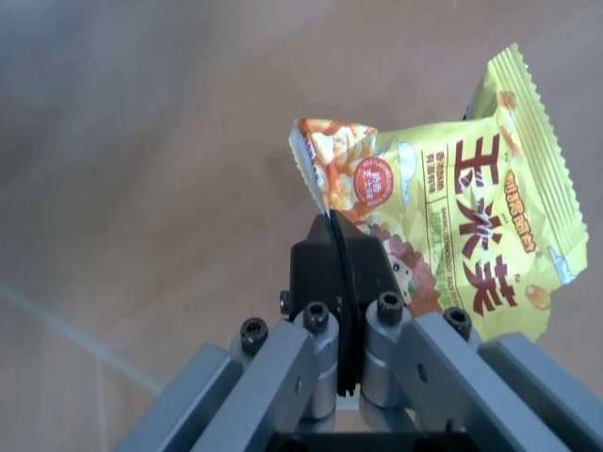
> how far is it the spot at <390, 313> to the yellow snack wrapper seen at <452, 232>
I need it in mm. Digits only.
68
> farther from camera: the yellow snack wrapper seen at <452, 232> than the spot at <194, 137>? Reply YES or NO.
NO
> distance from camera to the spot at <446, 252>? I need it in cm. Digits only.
13.9
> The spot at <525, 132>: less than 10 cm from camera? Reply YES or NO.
NO
